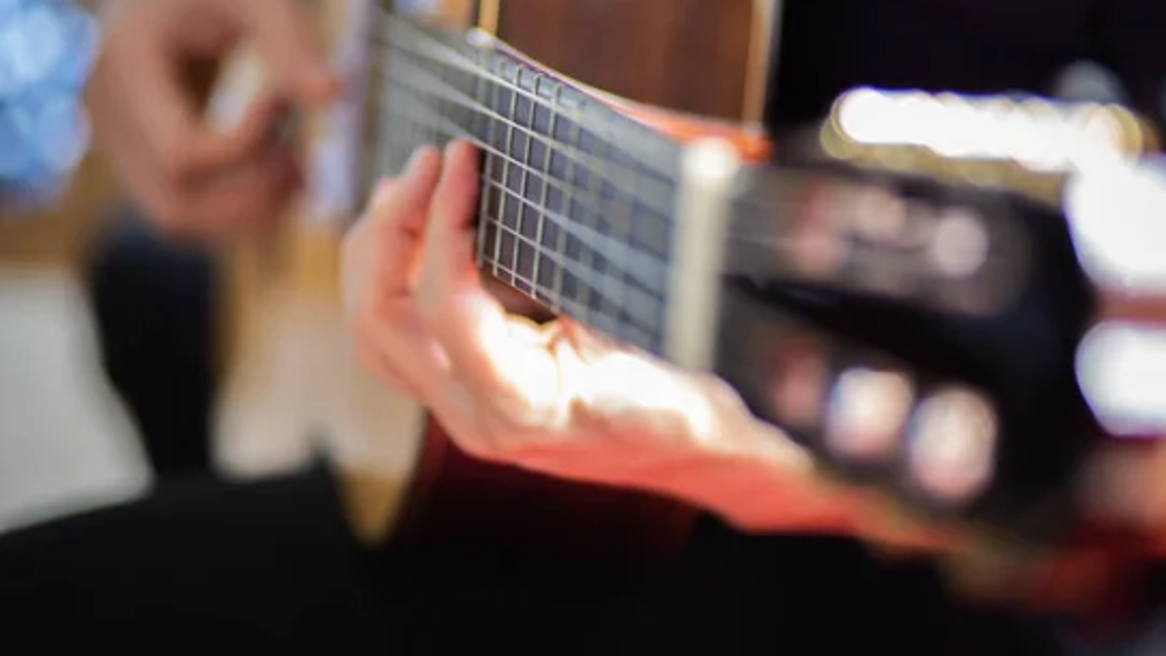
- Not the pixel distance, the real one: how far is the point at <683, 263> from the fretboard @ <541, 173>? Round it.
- 0.05 m.
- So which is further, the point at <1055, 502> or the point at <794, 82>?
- The point at <794, 82>.
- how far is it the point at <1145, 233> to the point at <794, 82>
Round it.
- 0.18 m.
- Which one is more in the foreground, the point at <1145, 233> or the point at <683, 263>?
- The point at <683, 263>.
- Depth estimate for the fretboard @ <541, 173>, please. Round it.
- 0.54 m.
